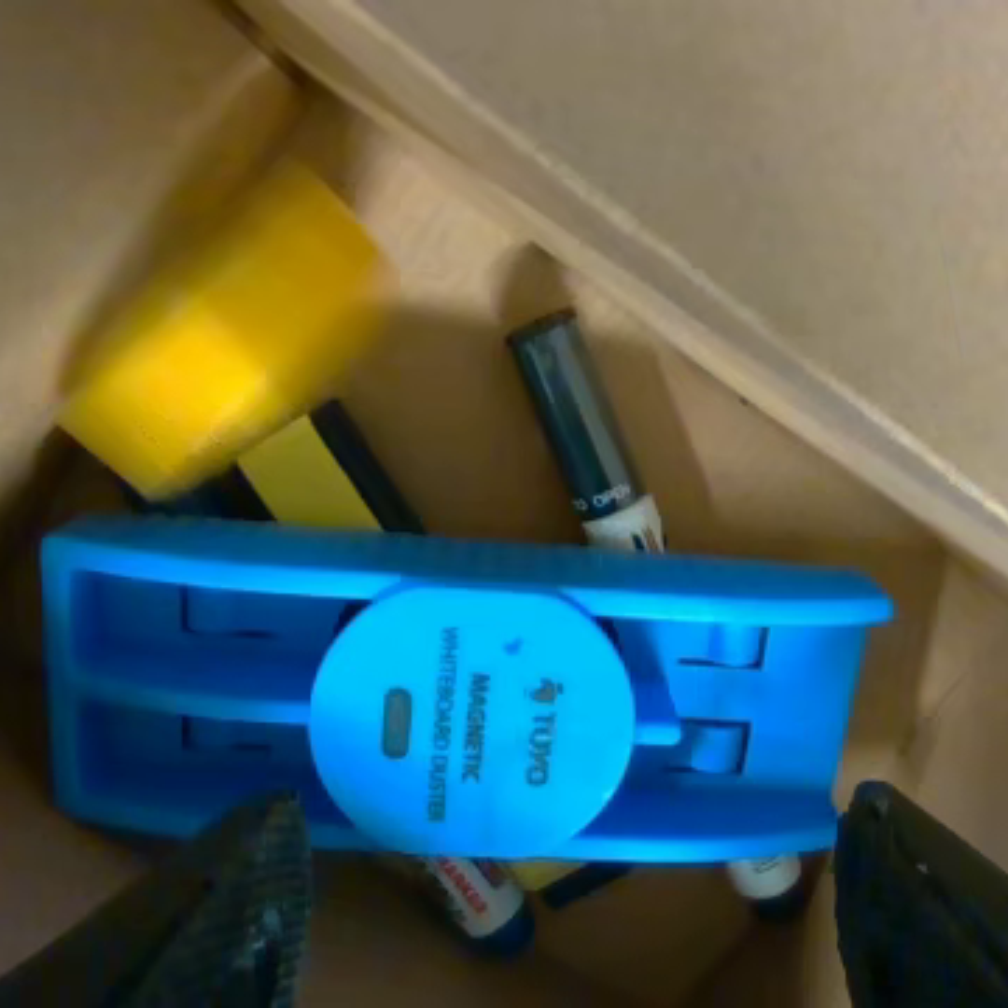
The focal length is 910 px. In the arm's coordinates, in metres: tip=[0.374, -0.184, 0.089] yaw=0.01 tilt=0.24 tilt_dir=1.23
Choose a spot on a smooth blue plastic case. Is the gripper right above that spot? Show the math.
Smooth blue plastic case: pixel (508, 701)
Going straight down, the gripper lands at: (549, 639)
Error right in the picture ≈ -0.006 m
Error up in the picture ≈ -0.011 m
Picture right, in the arm's axes = (cos(yaw), sin(yaw)) = (cos(0.01), sin(0.01)) = (1.000, 0.010)
Picture up, in the arm's axes = (-sin(yaw), cos(yaw)) = (-0.010, 1.000)
Move = error right × picture right + error up × picture up = -0.006 × (1.000, 0.010) + (-0.011) × (-0.010, 1.000) = (-0.006, -0.011) m
Target = tip + move = (0.374, -0.184) + (-0.006, -0.011) = (0.368, -0.195) m
Distance to move = √((-0.006)² + (-0.011)²) = 0.013 m
Lined up (within 0.02 m)? 0.013 < 0.02, so yes
